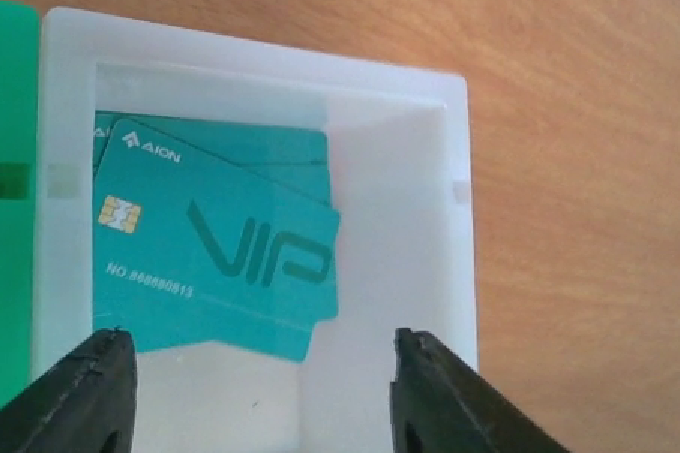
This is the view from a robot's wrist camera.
1. Is a rightward move of the thin credit card @ <206, 243> required to bring it in line with the stationary gripper? True or false?
True
2. Is the white bin @ <249, 437> within reach for the gripper fingertips if they can only go 7 cm in a straight line? True or false?
False
3. After a forward step of 5 cm, would the gripper's fingertips sit beyond the thin credit card @ <206, 243>? True or false?
False
